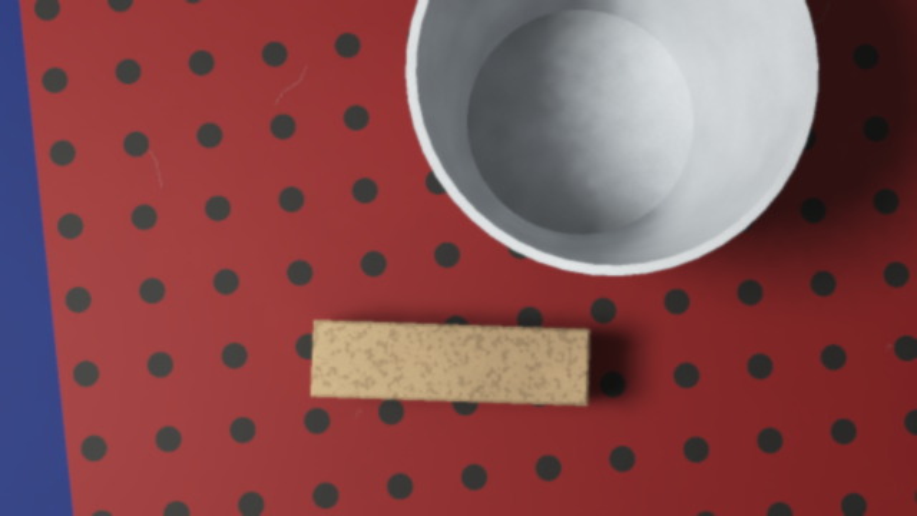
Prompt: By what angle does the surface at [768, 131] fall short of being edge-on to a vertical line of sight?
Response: 9°

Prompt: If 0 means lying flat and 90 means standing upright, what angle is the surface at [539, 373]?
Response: 0°

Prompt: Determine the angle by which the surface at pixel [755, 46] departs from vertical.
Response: 10°

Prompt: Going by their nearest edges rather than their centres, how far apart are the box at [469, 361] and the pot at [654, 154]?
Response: 22 millimeters

